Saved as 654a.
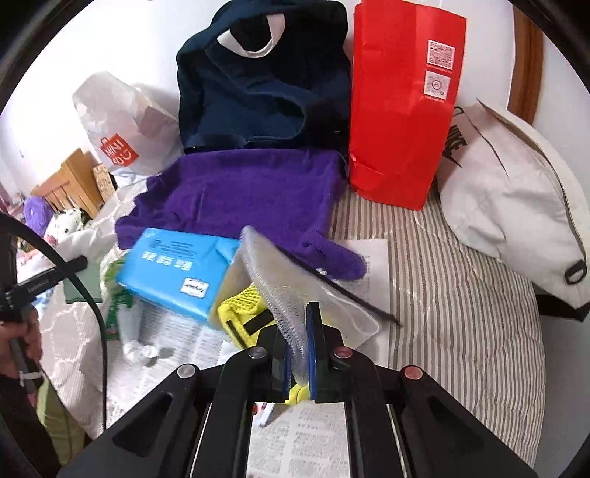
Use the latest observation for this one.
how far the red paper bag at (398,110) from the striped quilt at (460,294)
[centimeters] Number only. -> 21.8
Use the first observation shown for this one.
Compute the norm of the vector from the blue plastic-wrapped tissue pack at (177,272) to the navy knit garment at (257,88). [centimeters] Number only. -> 31.0
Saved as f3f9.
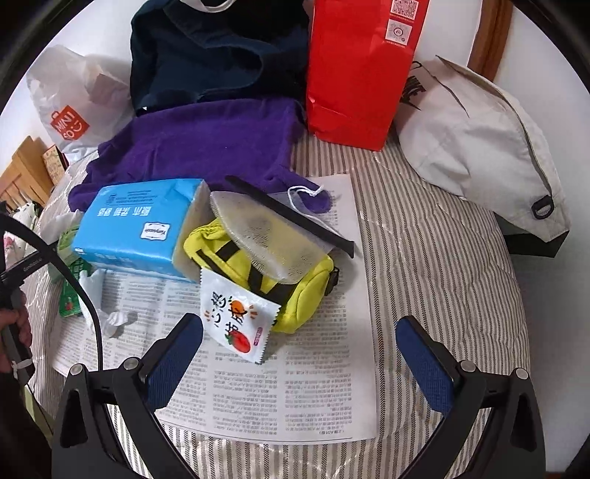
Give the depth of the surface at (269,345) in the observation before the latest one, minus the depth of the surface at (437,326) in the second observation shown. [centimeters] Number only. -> -9.9
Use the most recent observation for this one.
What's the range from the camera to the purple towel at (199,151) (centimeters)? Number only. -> 27.9
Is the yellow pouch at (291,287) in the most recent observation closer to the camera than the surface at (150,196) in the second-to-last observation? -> yes
